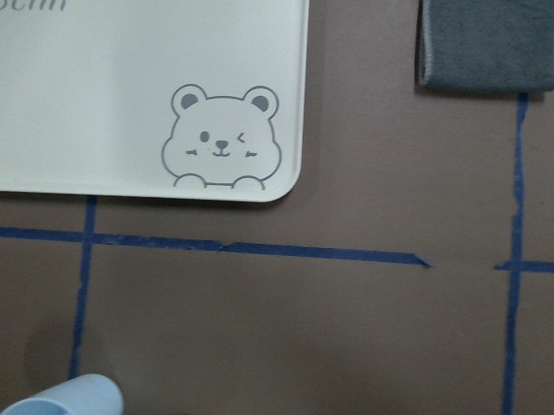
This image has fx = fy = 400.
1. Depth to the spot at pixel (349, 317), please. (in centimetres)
approx. 36 centimetres
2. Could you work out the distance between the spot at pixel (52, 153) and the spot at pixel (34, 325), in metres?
approx. 0.16 metres
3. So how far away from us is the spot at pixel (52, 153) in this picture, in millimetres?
approx. 383 millimetres
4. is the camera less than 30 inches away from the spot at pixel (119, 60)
yes
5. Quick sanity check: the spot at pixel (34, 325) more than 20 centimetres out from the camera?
yes
